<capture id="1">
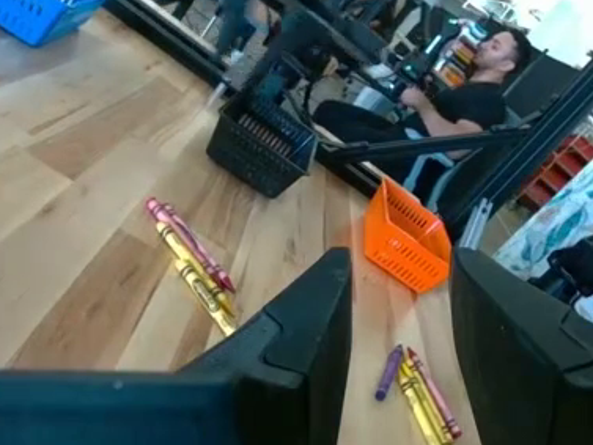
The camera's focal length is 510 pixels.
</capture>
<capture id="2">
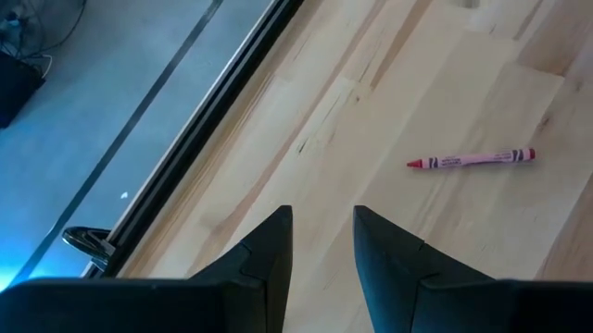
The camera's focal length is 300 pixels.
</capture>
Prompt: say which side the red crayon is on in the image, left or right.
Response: right

